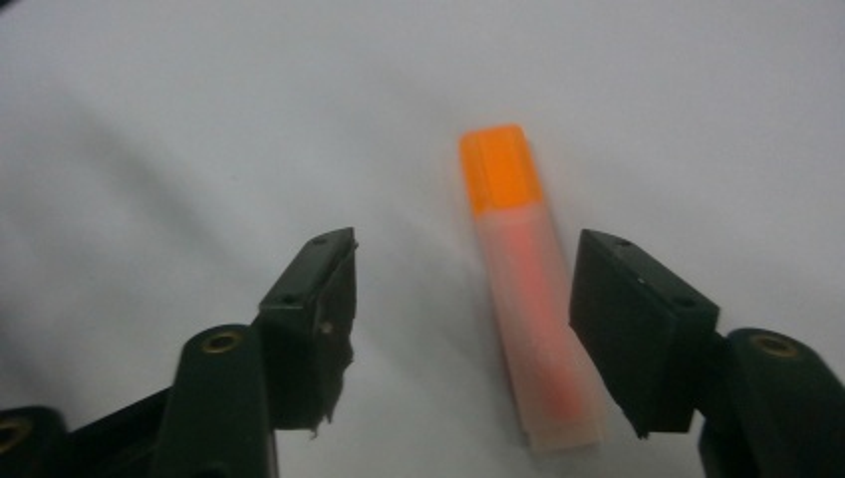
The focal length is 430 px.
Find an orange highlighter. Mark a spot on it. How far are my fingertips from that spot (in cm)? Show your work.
Where the fingertips would meet: at (456, 263), depth ≈ 11.2 cm
Orange highlighter: at (523, 299), depth ≈ 14.5 cm
Forward = object depth - fingertip depth = 14.5 - 11.2 = 3.3 cm
Right of the fingertips ≈ 2.5 cm
Down from the fingertips ≈ 1.4 cm
Distance = √(forward² + right² + down²) = √(3.3² + 2.5² + 1.4²) = 4.4 cm
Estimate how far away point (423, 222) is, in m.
0.172
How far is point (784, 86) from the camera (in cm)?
17.8
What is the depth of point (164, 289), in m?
0.172
